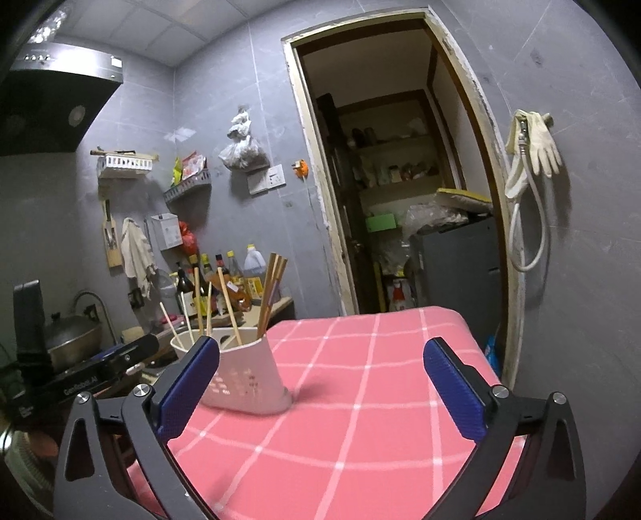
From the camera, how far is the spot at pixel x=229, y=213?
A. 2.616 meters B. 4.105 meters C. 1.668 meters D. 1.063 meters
D

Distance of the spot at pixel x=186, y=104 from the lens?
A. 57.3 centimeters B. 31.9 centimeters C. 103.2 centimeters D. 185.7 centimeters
C

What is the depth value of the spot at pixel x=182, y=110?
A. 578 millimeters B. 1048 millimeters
B

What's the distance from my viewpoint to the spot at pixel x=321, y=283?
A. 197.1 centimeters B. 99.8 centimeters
B

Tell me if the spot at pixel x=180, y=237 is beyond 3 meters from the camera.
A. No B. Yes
A

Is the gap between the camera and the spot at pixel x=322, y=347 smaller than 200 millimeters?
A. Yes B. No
B

